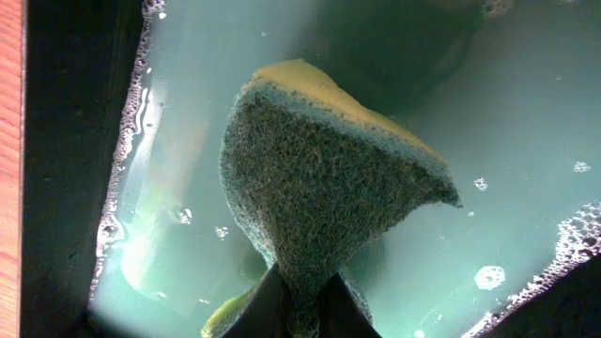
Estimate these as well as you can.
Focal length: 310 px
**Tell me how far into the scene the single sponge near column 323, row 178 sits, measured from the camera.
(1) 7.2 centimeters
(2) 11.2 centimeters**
1

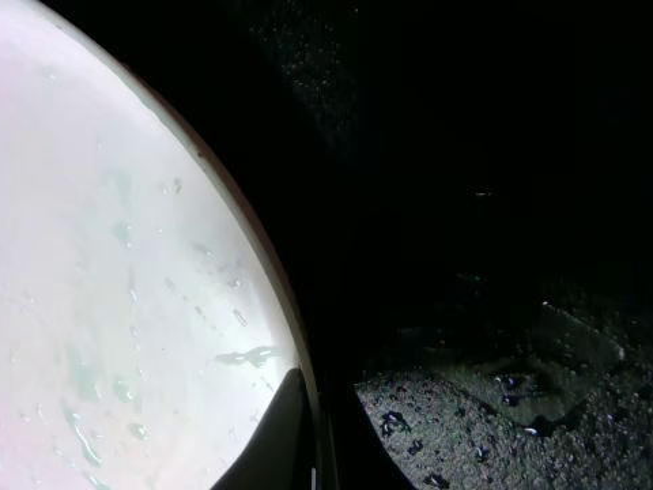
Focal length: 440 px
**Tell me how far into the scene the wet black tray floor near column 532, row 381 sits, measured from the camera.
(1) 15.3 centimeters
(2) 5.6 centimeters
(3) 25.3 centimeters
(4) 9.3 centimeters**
4

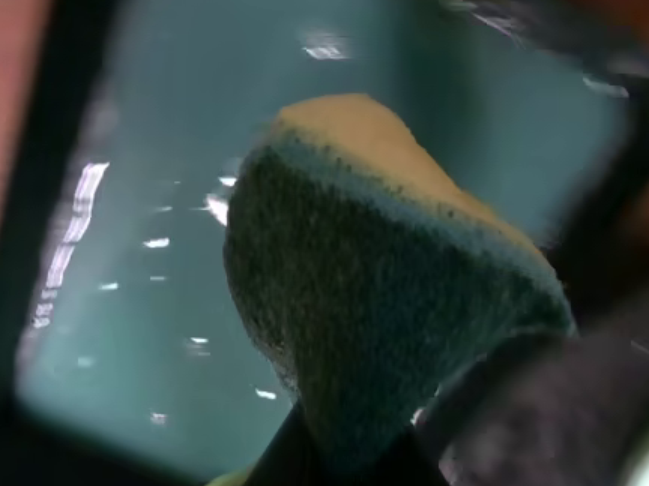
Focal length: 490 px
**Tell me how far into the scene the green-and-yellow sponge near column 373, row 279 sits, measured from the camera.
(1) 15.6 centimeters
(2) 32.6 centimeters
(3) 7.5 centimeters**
3

